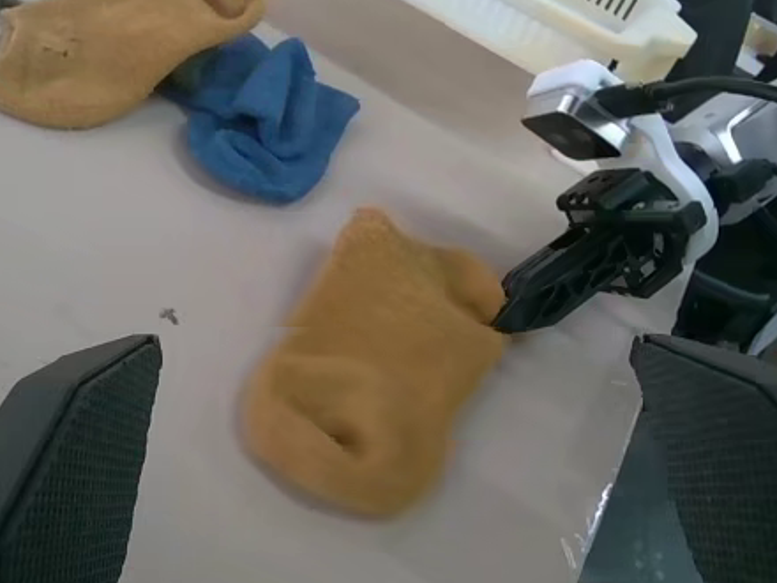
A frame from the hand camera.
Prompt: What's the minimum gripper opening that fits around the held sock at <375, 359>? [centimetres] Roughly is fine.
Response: 8 centimetres

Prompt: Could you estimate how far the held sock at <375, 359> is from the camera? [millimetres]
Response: 274 millimetres

